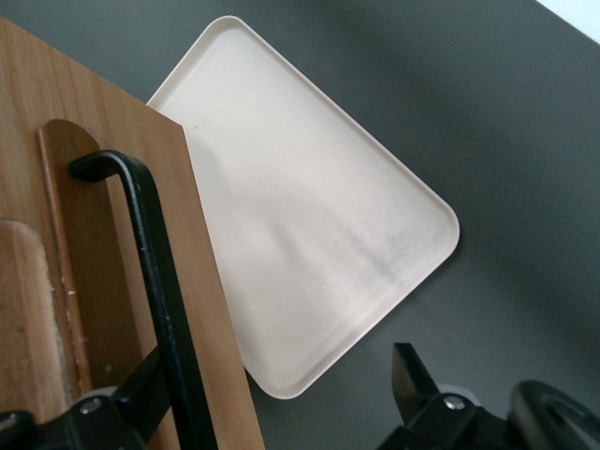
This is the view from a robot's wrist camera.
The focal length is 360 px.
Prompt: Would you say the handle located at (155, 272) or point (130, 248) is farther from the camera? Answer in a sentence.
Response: Measured from the camera, the farther of the handle located at (155, 272) and point (130, 248) is point (130, 248).

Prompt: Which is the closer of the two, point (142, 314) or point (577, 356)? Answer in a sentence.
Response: For point (142, 314) versus point (577, 356), closer to the camera is point (142, 314).

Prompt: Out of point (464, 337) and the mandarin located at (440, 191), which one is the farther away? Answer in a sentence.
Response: I'd need a view that shows the mandarin, and this one doesn't.

